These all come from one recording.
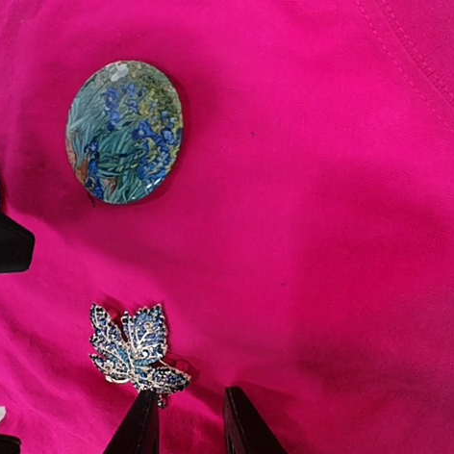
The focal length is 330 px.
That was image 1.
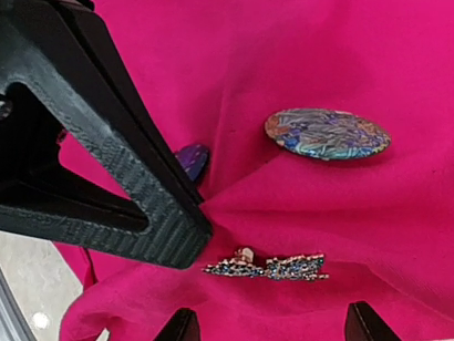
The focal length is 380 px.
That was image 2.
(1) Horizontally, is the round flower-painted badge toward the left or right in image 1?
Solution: Left.
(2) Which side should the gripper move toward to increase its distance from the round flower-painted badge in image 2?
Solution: Left.
